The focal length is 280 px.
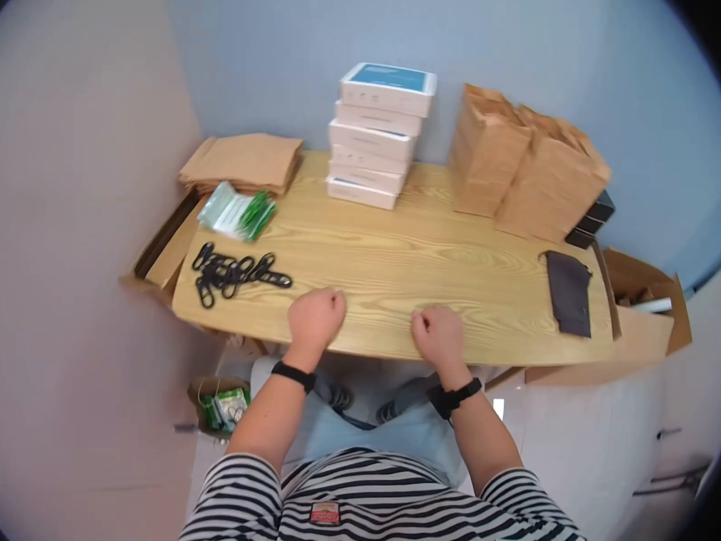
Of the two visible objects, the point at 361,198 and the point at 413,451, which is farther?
the point at 361,198

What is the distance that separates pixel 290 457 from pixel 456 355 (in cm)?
41.9

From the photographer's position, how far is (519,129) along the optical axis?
47.0cm

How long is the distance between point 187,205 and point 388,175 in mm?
639

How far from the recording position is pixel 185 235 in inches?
23.94

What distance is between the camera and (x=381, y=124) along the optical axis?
50.5cm

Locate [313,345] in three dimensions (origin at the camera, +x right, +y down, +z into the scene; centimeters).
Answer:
(-7.9, 12.8, 45.5)

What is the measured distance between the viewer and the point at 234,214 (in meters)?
0.631

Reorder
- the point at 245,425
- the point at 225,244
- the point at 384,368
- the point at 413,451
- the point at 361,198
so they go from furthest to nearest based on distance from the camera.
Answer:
1. the point at 384,368
2. the point at 361,198
3. the point at 225,244
4. the point at 413,451
5. the point at 245,425

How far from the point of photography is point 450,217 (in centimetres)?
69.2

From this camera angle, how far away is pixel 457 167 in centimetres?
69.1

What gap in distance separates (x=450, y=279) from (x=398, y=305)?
5.49 inches

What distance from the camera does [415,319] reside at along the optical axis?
1.673ft

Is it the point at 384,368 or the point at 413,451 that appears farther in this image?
the point at 384,368

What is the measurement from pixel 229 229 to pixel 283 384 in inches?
15.77

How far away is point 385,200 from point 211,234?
442 millimetres

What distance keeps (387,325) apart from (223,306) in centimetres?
34.1

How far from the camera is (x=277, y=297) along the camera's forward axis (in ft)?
1.780

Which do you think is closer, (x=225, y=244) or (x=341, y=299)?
(x=341, y=299)

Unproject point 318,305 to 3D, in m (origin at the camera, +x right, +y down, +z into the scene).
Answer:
(-0.076, 0.063, 0.489)

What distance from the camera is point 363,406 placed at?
1.131 m

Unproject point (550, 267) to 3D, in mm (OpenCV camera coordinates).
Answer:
(505, -7, 608)

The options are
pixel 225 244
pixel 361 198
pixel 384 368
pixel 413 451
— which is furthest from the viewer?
pixel 384 368
